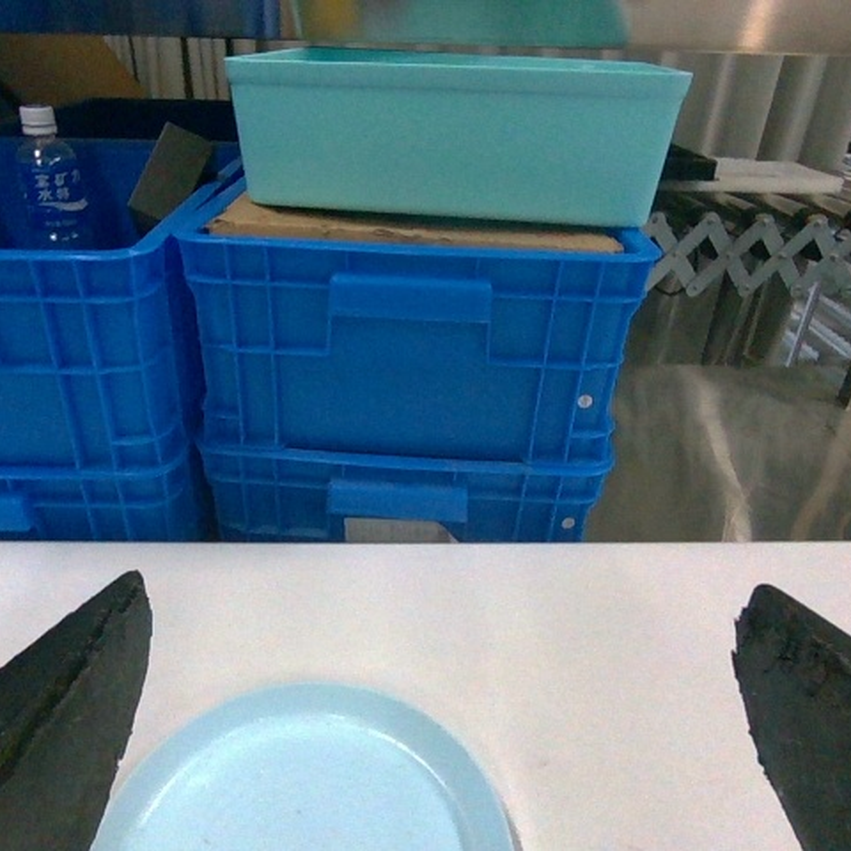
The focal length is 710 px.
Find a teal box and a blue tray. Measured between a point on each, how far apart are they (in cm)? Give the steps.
Teal box: at (456, 135), depth ~ 48.5 cm
Blue tray: at (304, 780), depth ~ 35.4 cm
Gap across the image ~ 39.1 cm
Depth gap = 48.5 - 35.4 = 13.1 cm
Straight-line distance = sqrt(gap across the image**2 + depth gap**2) = sqrt(39.1**2 + 13.1**2) = 41.2 cm
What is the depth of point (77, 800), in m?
0.080
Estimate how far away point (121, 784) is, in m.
0.345
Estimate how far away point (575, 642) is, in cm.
44.5
